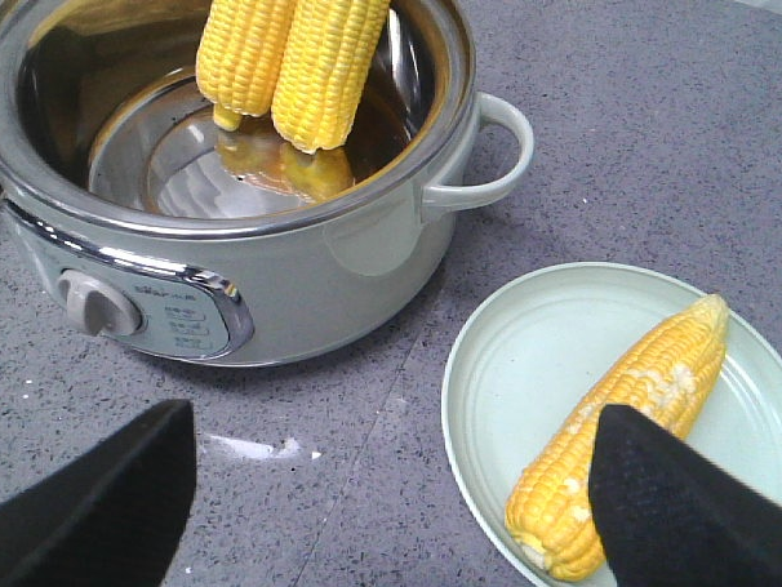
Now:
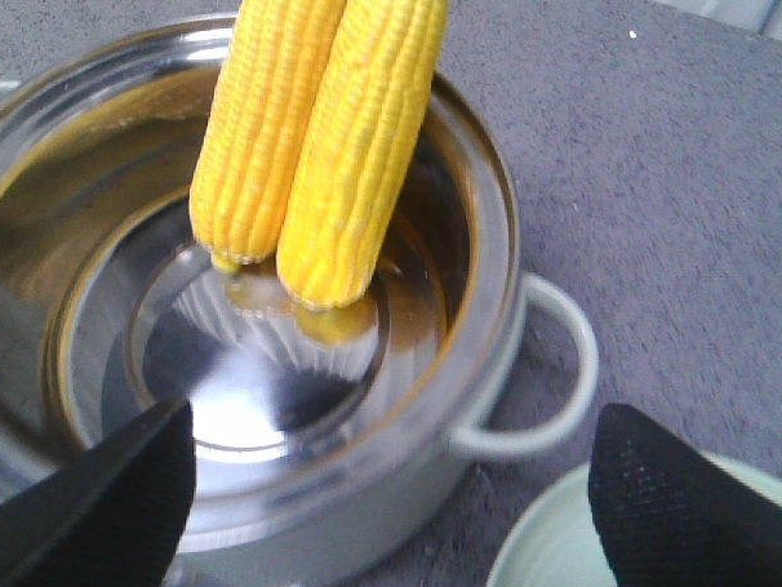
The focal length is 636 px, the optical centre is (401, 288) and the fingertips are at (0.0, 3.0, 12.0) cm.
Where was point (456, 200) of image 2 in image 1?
[423, 51]
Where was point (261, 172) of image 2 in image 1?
[261, 29]
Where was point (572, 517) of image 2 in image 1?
[519, 314]
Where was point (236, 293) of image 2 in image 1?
[234, 151]
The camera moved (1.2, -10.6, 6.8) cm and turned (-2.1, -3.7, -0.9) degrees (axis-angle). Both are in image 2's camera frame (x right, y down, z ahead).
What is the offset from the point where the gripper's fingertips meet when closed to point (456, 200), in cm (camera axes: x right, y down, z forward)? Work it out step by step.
Same point in image 1: (423, 51)
Lens distortion: small
With the camera's turn undone = (423, 51) rotated by (2.1, 3.7, 0.9) degrees = (469, 24)
Disparity in y = 24 - 200 = -176 px
Pixels from centre = 24 - 288 = -264 px
Depth = (focal length × move down - pixels from centre × move ahead) / disparity = (636 × (-10.6) - (-264) × 6.8) / (-176) = (-6741.6 - (-1795.2)) / (-176) = -4946.4 / (-176) = 28.1 cm
Right of the camera = (x - centre x) × depth / focal length = (456 - 401) × 28.1 / 636 = 2.4 cm
Down from the camera = (y - centre y) × depth / focal length = (200 - 288) × 28.1 / 636 = -3.9 cm
Offset = (right, down, depth) - fingertips = (2.4, -3.9, 28.1) - (0.0, 3.0, 12.0) = (2.4, -6.9, 16.1) cm
Would the fingertips close on that exact spot? no
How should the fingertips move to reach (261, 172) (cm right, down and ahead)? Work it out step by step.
Same point in image 1: (261, 29)
Lens distortion: small
With the camera's turn undone = (261, 29) rotated by (2.1, 3.7, 0.9) degrees = (306, 3)
Disparity in y = 3 - 172 = -169 px
Pixels from centre = 3 - 288 = -285 px
Depth = (focal length × move down - pixels from centre × move ahead) / disparity = (636 × (-10.6) - (-285) × 6.8) / (-169) = (-6741.6 - (-1938)) / (-169) = -4803.6 / (-169) = 28.4 cm
Right of the camera = (x - centre x) × depth / focal length = (261 - 401) × 28.4 / 636 = -6.3 cm
Down from the camera = (y - centre y) × depth / focal length = (172 - 288) × 28.4 / 636 = -5.2 cm
Offset = (right, down, depth) - fingertips = (-6.3, -5.2, 28.4) - (0.0, 3.0, 12.0) = (-6.3, -8.2, 16.4) cm
Would the fingertips close on that exact spot? no
